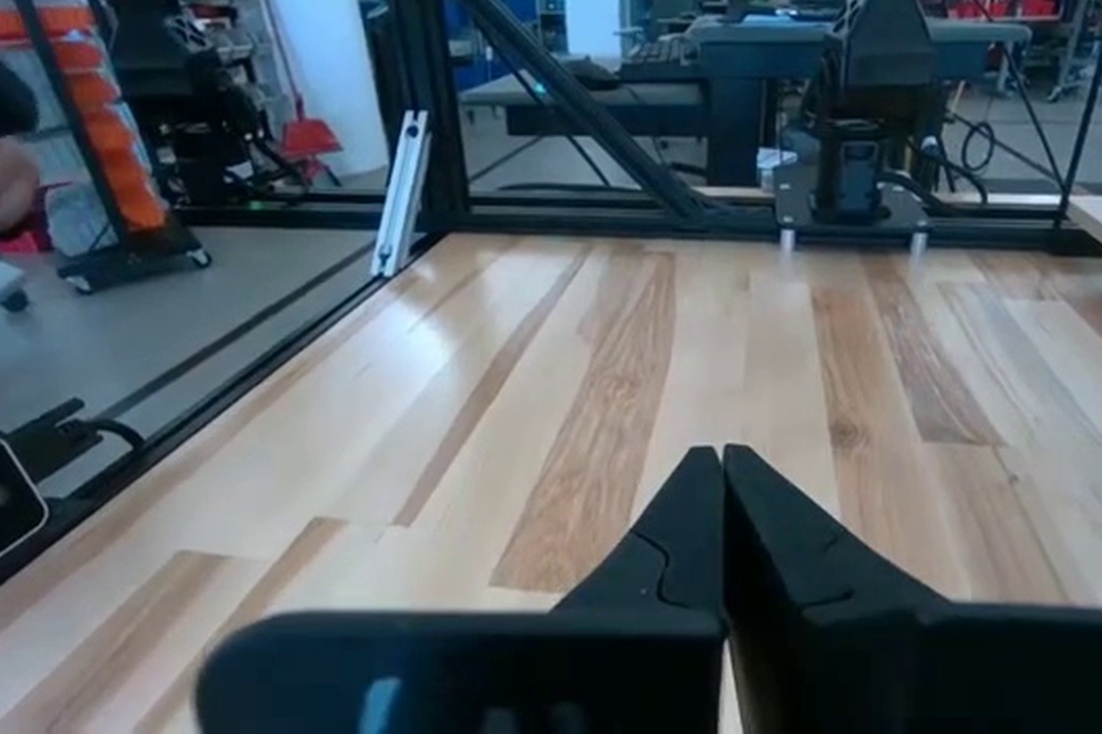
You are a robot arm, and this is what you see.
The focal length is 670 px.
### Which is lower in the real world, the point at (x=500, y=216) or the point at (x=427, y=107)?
The point at (x=500, y=216).

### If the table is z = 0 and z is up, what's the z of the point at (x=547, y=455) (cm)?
0 centimetres.

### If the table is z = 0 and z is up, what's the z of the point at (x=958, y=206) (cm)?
2 centimetres.

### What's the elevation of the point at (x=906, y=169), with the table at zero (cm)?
6 centimetres.

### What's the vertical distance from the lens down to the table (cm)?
19 centimetres.

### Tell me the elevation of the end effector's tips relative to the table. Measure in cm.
12 centimetres.

